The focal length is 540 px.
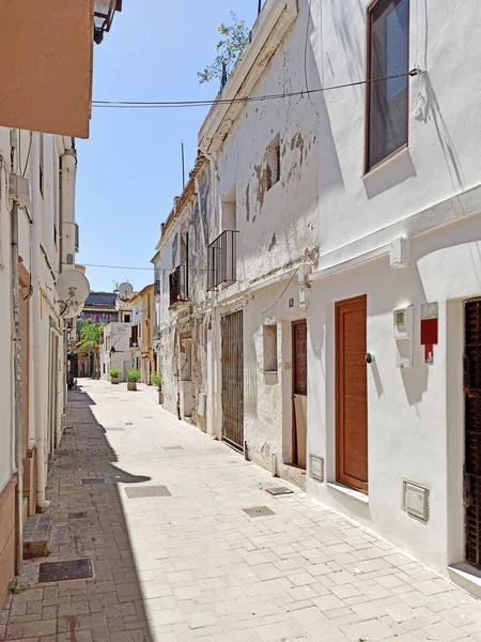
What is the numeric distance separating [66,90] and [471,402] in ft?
11.8

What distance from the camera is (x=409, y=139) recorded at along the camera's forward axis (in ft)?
15.8

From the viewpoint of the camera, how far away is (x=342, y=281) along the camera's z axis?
616 cm

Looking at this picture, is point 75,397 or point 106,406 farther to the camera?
point 75,397

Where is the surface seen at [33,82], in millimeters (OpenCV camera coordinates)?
(-1242, -1428, 3254)

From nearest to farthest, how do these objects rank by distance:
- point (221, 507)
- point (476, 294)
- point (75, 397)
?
point (476, 294), point (221, 507), point (75, 397)

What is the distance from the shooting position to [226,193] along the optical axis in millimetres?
11336

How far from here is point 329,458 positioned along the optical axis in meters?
6.46

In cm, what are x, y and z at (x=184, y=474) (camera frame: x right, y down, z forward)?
(-88, 240, 848)

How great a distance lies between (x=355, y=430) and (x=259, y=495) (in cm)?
176

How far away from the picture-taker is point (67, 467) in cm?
912

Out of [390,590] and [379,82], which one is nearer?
[390,590]

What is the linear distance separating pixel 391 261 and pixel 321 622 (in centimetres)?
298

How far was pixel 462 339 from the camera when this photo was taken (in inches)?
169

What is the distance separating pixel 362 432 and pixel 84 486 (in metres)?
4.13

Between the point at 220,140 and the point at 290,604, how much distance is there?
32.2ft

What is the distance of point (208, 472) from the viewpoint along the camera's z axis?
8602 millimetres

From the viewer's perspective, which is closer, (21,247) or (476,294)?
(476,294)

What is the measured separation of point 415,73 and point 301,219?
2804mm

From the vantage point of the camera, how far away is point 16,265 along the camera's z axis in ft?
14.9

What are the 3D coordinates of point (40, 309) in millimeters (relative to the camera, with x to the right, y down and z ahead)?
(-2365, -132, 6395)

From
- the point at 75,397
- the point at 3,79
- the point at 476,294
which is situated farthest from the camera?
the point at 75,397

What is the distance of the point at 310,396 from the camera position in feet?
22.9
